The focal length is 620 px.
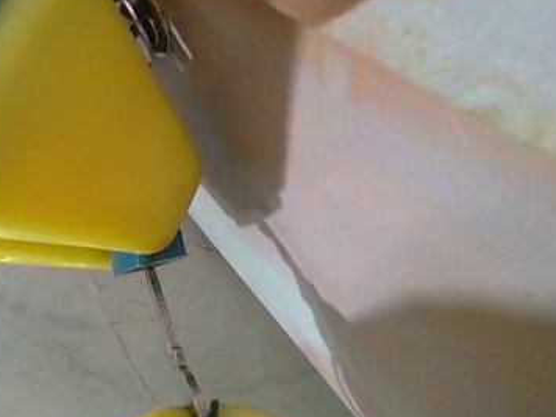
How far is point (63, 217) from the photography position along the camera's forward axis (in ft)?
0.239

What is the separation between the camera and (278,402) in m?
0.171

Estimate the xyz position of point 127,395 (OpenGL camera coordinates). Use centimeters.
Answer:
(-4.5, -5.7, -18.0)

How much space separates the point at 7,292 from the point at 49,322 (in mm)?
24

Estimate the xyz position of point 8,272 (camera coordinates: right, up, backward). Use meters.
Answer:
(-0.099, -0.024, -0.214)

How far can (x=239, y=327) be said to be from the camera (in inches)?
7.27

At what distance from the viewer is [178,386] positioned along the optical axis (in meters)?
0.179

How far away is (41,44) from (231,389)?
0.428 feet

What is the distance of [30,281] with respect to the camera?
0.688 feet

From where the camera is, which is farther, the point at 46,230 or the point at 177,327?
the point at 177,327

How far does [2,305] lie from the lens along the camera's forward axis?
8.16 inches

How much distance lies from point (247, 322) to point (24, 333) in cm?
7.9

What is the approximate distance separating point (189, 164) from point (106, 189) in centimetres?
1.6

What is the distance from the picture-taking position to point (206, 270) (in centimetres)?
19.7

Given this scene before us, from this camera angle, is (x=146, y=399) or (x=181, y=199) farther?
(x=146, y=399)

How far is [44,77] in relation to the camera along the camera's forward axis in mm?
67

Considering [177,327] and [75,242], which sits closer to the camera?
[75,242]

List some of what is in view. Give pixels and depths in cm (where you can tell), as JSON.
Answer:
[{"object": "key", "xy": [174, 341]}, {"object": "padlock", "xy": [147, 258], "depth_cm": 9.4}]
